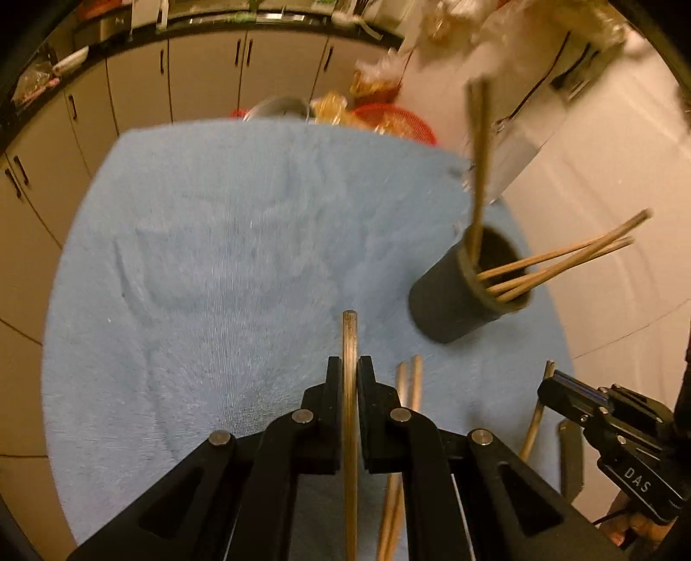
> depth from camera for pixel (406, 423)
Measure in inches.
around 2.9 in
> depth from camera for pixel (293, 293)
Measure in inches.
around 8.7 in
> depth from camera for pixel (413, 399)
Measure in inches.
around 8.1 in
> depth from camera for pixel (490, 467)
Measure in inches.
around 2.0 in
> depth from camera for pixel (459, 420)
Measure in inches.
around 8.4 in
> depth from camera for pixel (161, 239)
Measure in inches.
around 7.9 in
